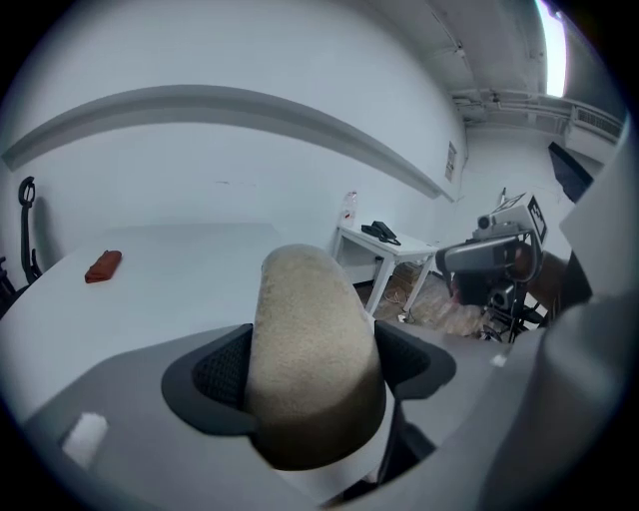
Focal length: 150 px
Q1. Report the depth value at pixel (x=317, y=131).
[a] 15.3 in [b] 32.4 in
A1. b

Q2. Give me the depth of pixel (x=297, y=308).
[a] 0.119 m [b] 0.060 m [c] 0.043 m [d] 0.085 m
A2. d

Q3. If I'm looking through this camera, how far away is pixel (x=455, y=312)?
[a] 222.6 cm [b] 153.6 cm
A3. b

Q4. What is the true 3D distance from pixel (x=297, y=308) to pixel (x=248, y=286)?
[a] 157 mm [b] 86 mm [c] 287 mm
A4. c

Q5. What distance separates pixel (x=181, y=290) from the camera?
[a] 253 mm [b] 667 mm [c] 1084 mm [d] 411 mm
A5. a

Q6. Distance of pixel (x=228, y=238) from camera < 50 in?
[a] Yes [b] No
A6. a

